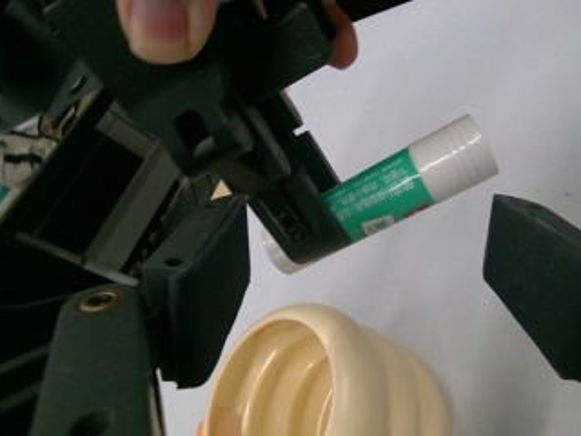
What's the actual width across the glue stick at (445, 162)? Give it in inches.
about 0.9 inches
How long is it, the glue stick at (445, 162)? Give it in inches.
about 2.4 inches
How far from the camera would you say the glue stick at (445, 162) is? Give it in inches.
about 5.7 inches
